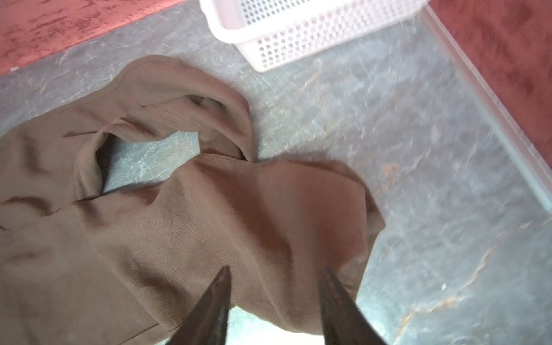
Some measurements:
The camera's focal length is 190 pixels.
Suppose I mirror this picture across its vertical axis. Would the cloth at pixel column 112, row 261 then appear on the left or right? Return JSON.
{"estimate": "right"}

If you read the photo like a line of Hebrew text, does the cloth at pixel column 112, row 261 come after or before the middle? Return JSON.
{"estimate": "after"}

